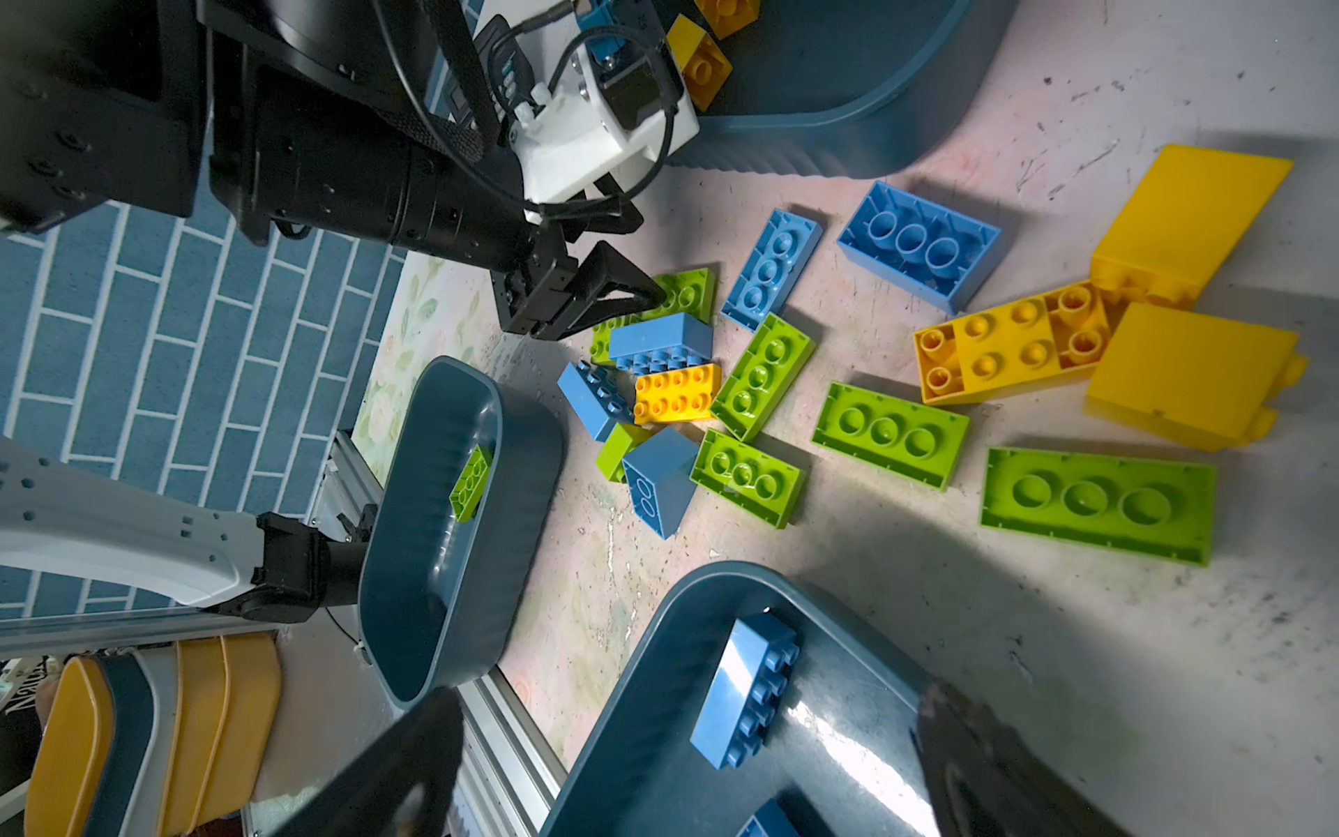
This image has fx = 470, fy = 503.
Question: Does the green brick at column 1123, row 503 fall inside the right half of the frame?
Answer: yes

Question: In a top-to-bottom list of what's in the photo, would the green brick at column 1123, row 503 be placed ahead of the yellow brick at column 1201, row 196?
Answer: no

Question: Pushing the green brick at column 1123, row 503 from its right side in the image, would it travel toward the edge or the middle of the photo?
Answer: the middle

